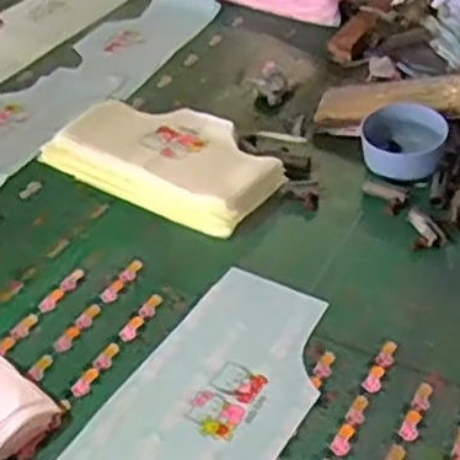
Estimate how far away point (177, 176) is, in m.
0.989
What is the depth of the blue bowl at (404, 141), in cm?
103.0
